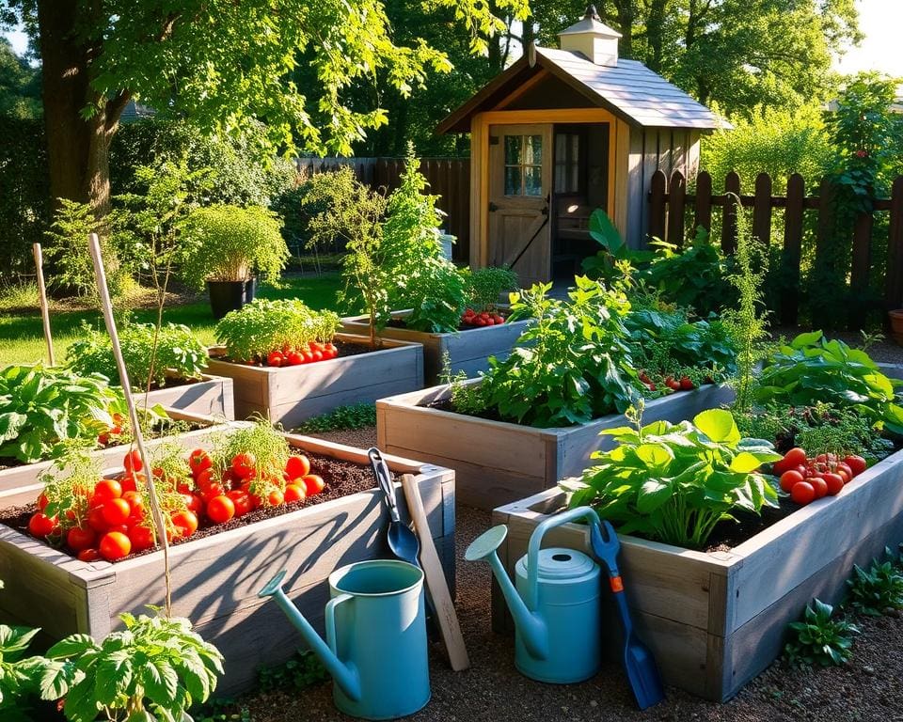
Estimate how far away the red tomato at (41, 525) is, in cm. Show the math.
Endpoints: (29, 520), (54, 532)
Actual span ≈ 9.2 cm
Span in the image = √((54 − 29)² + (532 − 520)²) = 28 px
Focal length ≈ 1020 px
Depth = focal length × actual span ÷ span in the image = 1020 × 9.2 ÷ 28 = 335.1 cm
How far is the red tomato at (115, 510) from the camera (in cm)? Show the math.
Endpoints: (101, 512), (130, 512)
Actual span ≈ 9.7 cm
Span in the image = 130 − 101 = 29 px
Depth = focal length × actual span ÷ span in the image = 1020 × 9.7 ÷ 29 = 341.2 cm
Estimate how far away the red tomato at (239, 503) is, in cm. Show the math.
Endpoints: (236, 489), (246, 514)
Actual span ≈ 9.7 cm
Span in the image = √((246 − 236)² + (514 − 489)²) = 27 px
Depth = focal length × actual span ÷ span in the image = 1020 × 9.7 ÷ 27 = 366.4 cm
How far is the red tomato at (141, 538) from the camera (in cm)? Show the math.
Endpoints: (128, 537), (155, 537)
Actual span ≈ 8.7 cm
Span in the image = 155 − 128 = 27 px
Depth = focal length × actual span ÷ span in the image = 1020 × 8.7 ÷ 27 = 328.7 cm
